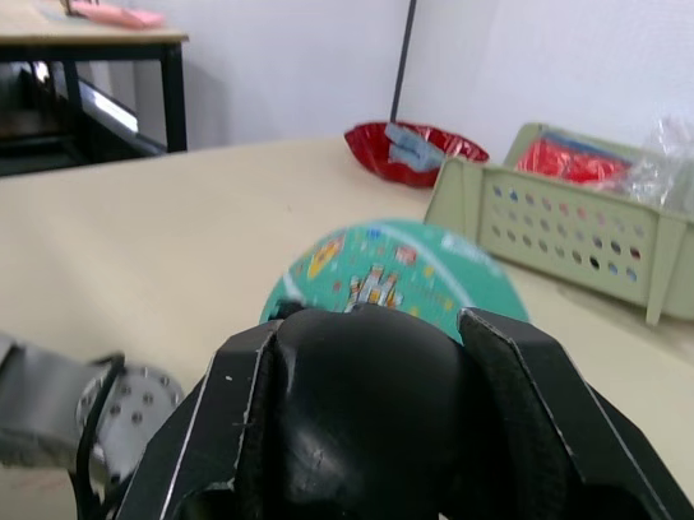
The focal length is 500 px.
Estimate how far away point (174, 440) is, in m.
0.061
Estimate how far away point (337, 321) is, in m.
0.083
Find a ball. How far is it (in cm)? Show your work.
Position in the image: (396, 268)
Opposite edges: (291, 266), (515, 289)
Size in the image = √((515 - 291)² + (289 - 266)²) = 225 px
Actual size ≈ 13.0 cm
Depth = focal length × actual size / size in the image = 500 × 13.0 / 225 = 28.9 cm
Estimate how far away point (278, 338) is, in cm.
8.2
